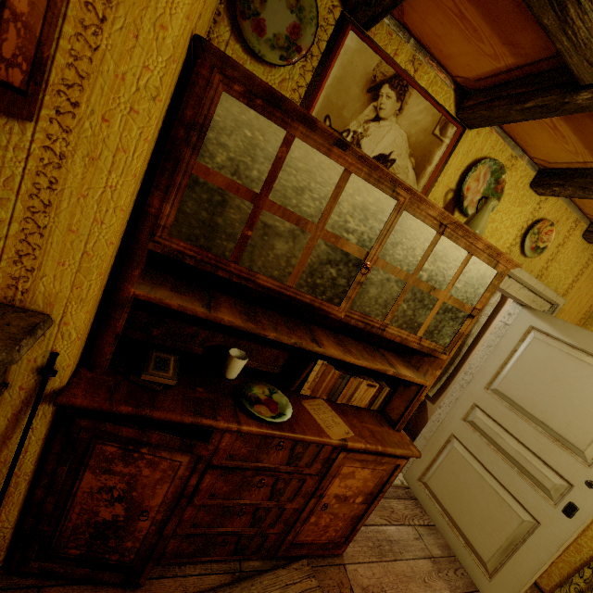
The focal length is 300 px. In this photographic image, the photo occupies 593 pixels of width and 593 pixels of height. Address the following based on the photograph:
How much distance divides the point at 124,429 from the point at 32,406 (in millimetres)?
302

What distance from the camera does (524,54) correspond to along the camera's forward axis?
129 centimetres

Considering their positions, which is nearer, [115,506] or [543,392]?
[115,506]

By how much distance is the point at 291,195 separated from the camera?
1.13 meters

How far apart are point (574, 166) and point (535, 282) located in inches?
35.1

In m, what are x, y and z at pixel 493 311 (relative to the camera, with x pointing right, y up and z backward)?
(2.48, -0.19, -3.73)

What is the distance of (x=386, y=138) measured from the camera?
1.65 meters

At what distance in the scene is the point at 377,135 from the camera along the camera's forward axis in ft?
5.34

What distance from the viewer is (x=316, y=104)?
1.47 m

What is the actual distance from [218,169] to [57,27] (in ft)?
1.62

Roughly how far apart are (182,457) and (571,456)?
259cm

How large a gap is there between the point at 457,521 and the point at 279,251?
2.89 m

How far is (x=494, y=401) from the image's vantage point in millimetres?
2607

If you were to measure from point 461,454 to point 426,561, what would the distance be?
2.90ft

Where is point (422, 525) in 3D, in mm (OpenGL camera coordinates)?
(1130, -2048, -2648)

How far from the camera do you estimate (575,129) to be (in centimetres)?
155

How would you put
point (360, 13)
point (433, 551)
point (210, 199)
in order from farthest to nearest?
point (433, 551)
point (360, 13)
point (210, 199)

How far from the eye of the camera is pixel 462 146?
182cm

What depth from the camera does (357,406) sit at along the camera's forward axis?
200cm

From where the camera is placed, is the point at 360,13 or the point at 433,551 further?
the point at 433,551

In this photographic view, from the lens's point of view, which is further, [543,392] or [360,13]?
[543,392]

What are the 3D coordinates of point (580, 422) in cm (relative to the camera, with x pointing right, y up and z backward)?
(201, -89, -210)

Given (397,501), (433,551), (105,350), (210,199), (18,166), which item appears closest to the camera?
(18,166)
